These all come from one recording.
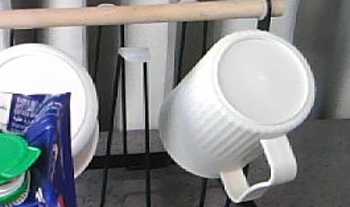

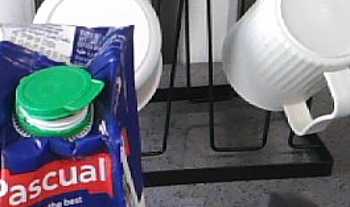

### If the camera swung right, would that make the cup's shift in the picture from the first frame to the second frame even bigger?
no

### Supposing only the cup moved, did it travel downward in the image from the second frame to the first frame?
yes

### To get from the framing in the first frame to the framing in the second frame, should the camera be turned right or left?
left

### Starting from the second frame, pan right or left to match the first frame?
right

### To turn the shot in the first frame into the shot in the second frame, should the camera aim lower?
yes

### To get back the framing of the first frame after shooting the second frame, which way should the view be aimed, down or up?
up

